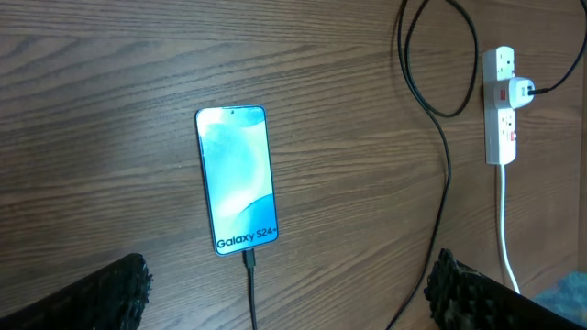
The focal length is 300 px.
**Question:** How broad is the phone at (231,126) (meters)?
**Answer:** I'd put it at 0.072 m.

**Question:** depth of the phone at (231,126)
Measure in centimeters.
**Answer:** Roughly 31.6 cm.

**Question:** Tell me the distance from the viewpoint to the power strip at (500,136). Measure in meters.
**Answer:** The power strip at (500,136) sits about 0.525 m away.

